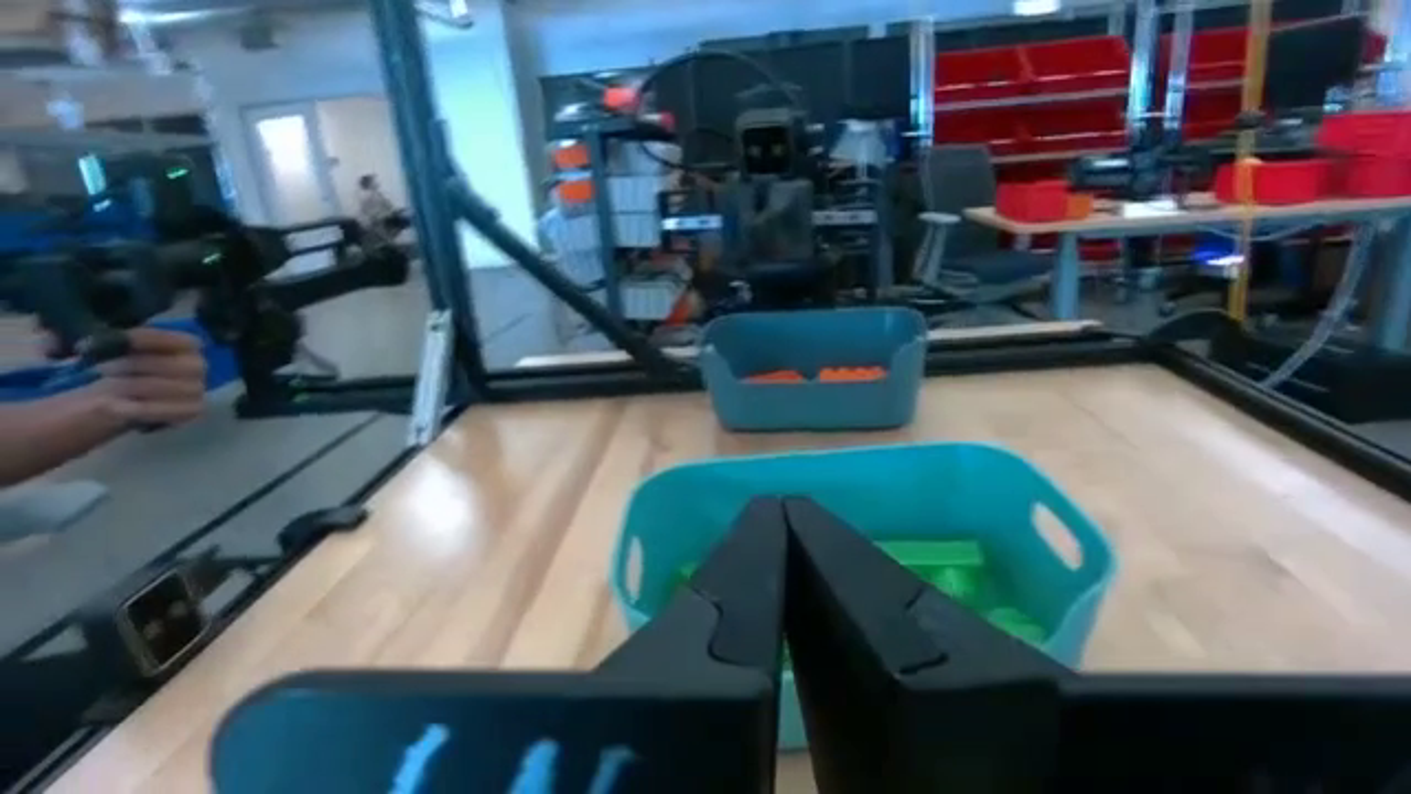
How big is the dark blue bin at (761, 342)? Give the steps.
Real size ≈ 18.1 cm
Opposite edges: (702, 371), (922, 367)
Apparent size = √((922 - 702)² + (371 - 367)²) = 220 px
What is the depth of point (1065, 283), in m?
2.809
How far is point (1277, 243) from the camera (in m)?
3.907
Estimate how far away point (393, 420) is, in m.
0.745
